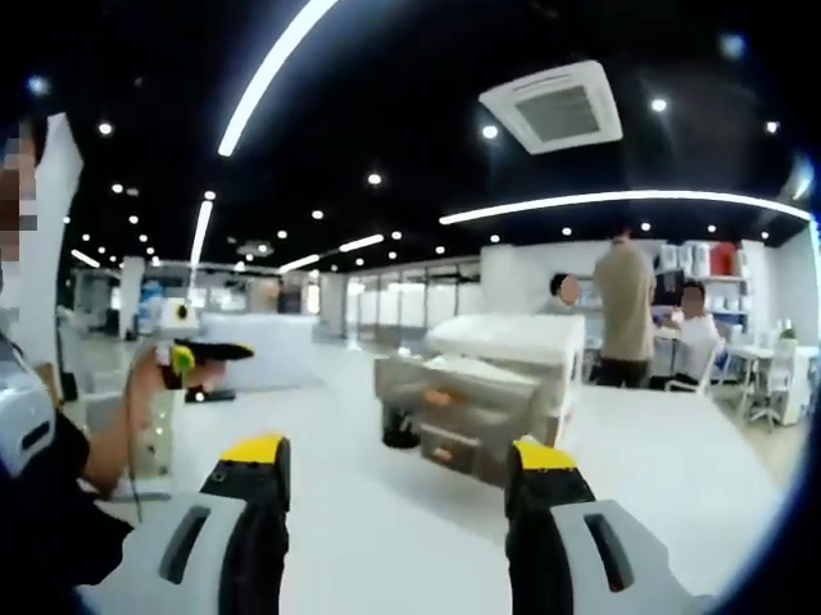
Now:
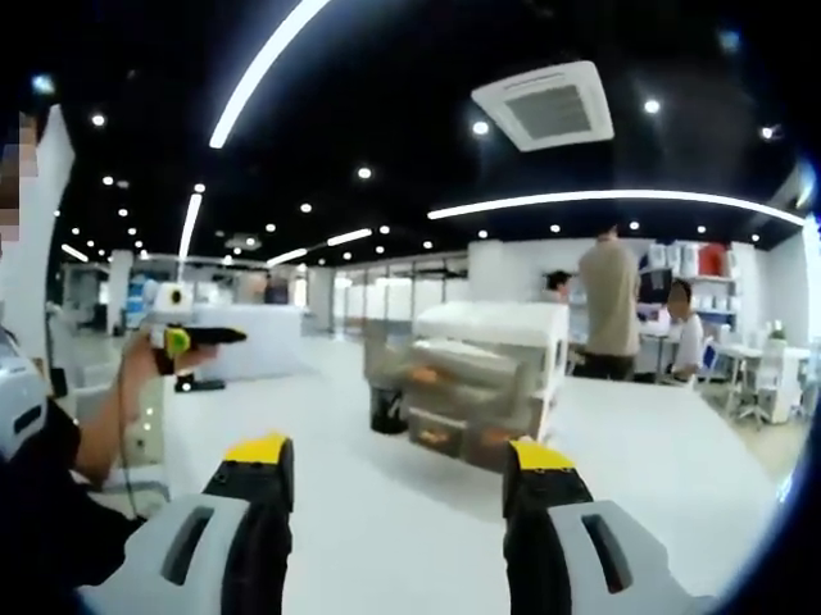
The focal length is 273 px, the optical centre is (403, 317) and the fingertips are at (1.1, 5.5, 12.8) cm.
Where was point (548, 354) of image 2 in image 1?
[564, 369]
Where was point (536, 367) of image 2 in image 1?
[552, 384]
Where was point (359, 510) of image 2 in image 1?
[367, 529]
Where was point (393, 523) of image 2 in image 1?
[401, 543]
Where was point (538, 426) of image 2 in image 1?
[552, 443]
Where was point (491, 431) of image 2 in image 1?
[504, 445]
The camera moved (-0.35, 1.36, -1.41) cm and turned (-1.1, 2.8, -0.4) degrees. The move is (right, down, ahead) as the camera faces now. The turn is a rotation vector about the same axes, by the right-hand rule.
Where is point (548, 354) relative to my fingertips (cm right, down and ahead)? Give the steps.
Match in image 1: (564, 369)
Lens distortion: too large to triangulate
Estimated depth: about 30.2 cm
Right of the camera: about 17.9 cm
Down from the camera: about 4.6 cm
From the fingertips = (right, down, depth) - fingertips = (17.9, 4.6, 30.2) - (1.1, 5.5, 12.8) = (16.8, -0.9, 17.4) cm
Between the fingers? no
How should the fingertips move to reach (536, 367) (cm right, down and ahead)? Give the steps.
Match in image 1: (552, 384)
Lens distortion: too large to triangulate
Estimated depth: about 30.9 cm
Right of the camera: about 16.7 cm
Down from the camera: about 6.3 cm
From the fingertips = (right, down, depth) - fingertips = (16.7, 6.3, 30.9) - (1.1, 5.5, 12.8) = (15.6, 0.8, 18.1) cm
Between the fingers? no
